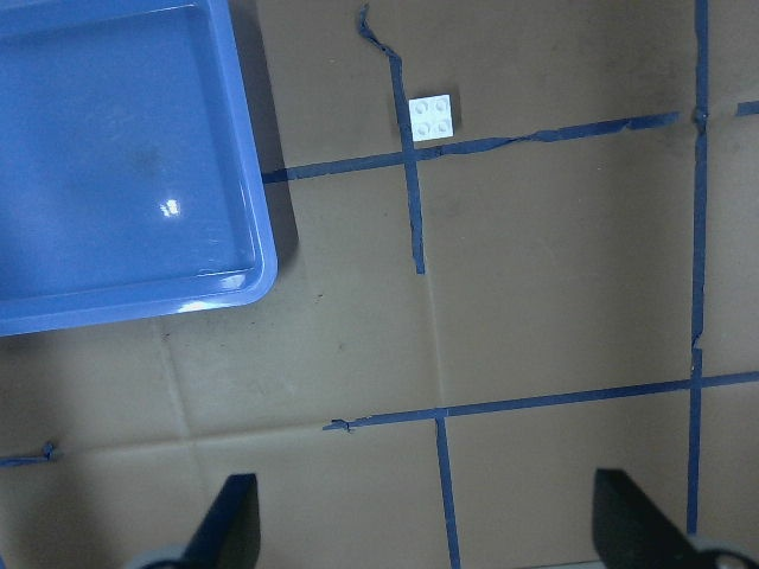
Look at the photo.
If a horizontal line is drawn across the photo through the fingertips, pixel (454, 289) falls above it.
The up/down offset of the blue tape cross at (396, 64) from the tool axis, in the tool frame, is 20 cm up.
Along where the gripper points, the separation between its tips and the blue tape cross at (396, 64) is 31 cm.
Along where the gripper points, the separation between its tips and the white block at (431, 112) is 29 cm.
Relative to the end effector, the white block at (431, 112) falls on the right.
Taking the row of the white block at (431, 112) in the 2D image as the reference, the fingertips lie below it.
